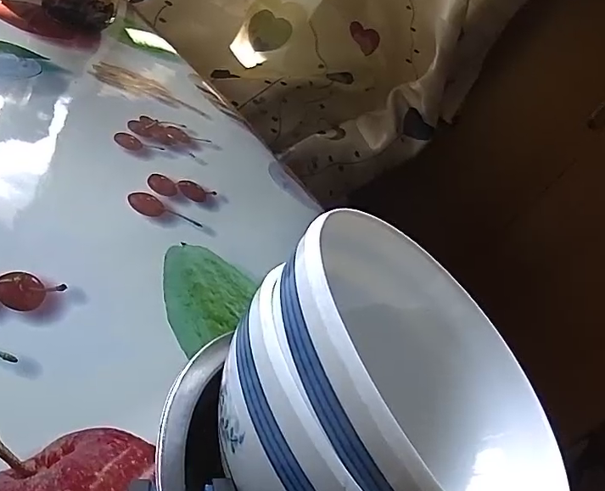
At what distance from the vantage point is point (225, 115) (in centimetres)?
41.0

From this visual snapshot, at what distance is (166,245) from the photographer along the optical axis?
0.24 meters

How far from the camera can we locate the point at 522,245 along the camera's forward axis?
0.93 m

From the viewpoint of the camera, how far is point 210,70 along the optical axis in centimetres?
59.9

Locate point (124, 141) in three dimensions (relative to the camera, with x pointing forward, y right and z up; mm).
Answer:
(285, -98, 63)

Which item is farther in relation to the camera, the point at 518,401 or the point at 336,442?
the point at 518,401

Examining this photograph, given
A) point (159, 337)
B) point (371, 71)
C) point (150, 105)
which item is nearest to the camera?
point (159, 337)

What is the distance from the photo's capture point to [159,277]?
0.22 metres

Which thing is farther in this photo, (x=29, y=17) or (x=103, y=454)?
(x=29, y=17)

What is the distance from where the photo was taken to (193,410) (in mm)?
119

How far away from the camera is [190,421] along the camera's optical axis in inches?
4.59

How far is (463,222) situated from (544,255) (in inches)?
6.71

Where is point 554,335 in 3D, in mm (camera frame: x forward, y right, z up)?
(887, 478, -137)

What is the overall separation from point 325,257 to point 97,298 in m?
0.09

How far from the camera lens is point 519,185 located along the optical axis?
93.6cm

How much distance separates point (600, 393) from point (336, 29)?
0.75 metres

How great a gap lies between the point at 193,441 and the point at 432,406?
0.285 feet

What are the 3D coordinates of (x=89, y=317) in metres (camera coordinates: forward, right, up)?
(0.175, -0.076, -0.025)

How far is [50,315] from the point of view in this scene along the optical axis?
6.45 inches

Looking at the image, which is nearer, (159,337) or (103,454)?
(103,454)

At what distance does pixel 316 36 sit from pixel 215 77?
13.8 cm

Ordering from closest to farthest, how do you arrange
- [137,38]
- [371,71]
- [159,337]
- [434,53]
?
[159,337]
[137,38]
[434,53]
[371,71]

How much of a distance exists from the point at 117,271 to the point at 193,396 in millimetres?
98
